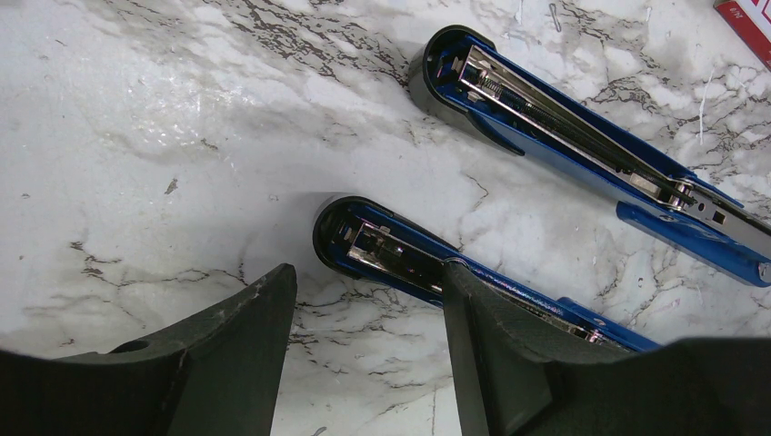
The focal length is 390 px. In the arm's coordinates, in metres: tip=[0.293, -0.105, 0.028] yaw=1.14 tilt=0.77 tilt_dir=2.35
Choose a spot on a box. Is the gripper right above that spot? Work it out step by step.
Box: pixel (750, 29)
Where the gripper would land: (369, 272)
Error right in the image ≈ 0.211 m
Error up in the image ≈ 0.108 m
Image right, in the arm's axes = (cos(yaw), sin(yaw)) = (cos(1.14), sin(1.14)) = (0.418, 0.909)
Image up, in the arm's axes = (-sin(yaw), cos(yaw)) = (-0.909, 0.418)
Move = error right · image right + error up · image up = 0.211 · (0.418, 0.909) + 0.108 · (-0.909, 0.418) = (-0.010, 0.237) m
Goal = tip + move = (0.293, -0.105) + (-0.010, 0.237) = (0.283, 0.132) m
Distance to move = √((-0.010)² + 0.237²) = 0.237 m
Lined up (within 0.02 m)? 0.237 ≥ 0.02, so no
